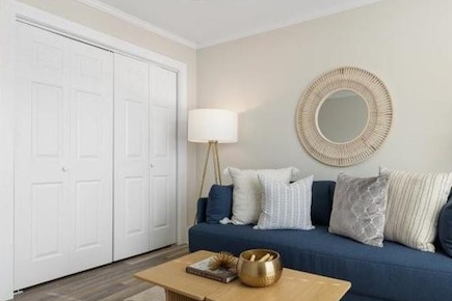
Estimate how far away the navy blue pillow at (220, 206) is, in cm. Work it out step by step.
Endpoints: (220, 184), (218, 223)
Actual size ~ 33.3 cm
Size in the image = sqrt((220 - 218)**2 + (223 - 184)**2) = 39 px
Focal length ~ 310 px
Distance from the camera = focal length * actual size / size in the image = 310 * 33.3 / 39 = 264.7 cm
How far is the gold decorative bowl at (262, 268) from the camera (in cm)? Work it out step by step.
Endpoints: (236, 268), (283, 268)
Actual size ~ 21.1 cm
Size in the image = 283 - 236 = 47 px
Distance from the camera = focal length * actual size / size in the image = 310 * 21.1 / 47 = 139.2 cm
